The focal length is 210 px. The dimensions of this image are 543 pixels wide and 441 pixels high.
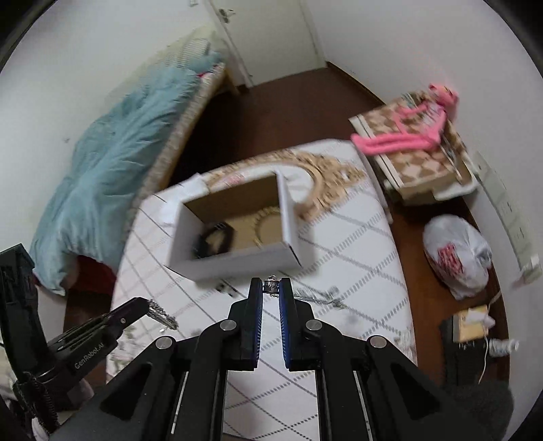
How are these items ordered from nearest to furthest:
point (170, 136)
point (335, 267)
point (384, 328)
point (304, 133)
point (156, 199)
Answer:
point (384, 328) < point (335, 267) < point (156, 199) < point (170, 136) < point (304, 133)

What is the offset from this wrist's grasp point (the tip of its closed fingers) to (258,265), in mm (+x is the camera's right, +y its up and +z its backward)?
(-15, -8, -141)

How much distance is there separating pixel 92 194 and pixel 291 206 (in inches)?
20.67

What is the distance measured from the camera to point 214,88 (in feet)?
4.15

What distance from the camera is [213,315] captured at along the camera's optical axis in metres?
0.28

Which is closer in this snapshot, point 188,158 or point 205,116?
point 188,158

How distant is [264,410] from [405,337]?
19.4 cm

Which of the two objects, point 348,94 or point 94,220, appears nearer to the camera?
point 94,220

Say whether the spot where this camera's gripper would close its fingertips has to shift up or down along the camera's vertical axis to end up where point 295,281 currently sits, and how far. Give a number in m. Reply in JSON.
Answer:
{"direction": "down", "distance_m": 0.031}

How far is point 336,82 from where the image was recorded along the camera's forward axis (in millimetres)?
1459

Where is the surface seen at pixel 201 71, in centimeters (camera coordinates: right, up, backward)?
(-54.7, 128.5, -126.1)

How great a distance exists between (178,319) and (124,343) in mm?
170

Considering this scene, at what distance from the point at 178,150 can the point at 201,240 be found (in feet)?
2.07

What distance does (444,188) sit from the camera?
1.591 ft

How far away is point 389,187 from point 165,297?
688mm

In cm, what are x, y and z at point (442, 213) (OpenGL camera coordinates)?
(69.4, 7.1, -62.8)

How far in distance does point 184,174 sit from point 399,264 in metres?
1.44

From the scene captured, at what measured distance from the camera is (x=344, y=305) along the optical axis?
23.5 cm

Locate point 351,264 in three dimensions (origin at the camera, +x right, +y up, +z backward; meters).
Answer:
(0.107, -0.044, -0.259)

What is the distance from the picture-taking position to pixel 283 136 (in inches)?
47.76

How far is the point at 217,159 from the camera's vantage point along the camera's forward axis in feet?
4.30

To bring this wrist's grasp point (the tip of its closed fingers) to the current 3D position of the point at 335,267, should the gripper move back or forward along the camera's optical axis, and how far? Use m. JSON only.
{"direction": "forward", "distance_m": 0.135}

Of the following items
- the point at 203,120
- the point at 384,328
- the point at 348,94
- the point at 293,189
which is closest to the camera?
the point at 384,328

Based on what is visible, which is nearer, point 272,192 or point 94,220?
point 272,192

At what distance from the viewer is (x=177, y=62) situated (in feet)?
4.71

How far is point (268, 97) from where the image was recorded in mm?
1633

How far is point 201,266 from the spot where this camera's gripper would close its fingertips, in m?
0.17
